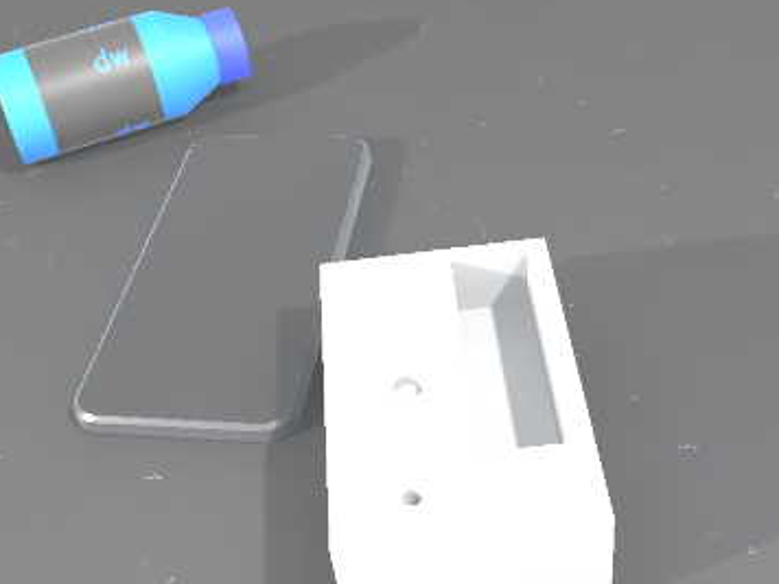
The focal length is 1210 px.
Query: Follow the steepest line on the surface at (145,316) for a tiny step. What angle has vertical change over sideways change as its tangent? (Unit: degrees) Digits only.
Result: 0
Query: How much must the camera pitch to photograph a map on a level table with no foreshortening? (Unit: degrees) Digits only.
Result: 48
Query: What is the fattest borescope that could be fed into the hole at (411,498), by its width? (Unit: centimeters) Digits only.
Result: 0.5
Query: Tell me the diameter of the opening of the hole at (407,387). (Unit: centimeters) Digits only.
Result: 0.9
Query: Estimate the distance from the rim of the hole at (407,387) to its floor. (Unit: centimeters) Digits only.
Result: 0.4
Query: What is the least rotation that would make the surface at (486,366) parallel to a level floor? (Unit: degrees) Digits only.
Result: 0
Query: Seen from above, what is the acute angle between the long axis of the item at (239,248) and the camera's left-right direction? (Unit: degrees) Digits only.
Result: 81
